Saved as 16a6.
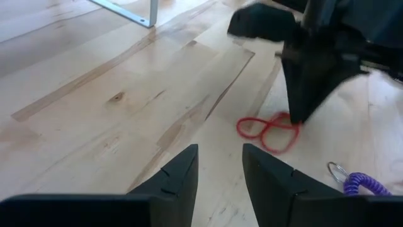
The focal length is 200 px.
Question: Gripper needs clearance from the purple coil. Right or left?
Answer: left

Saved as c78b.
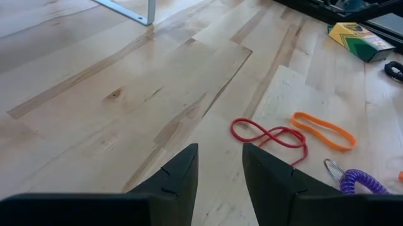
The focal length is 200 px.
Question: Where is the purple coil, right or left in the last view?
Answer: right

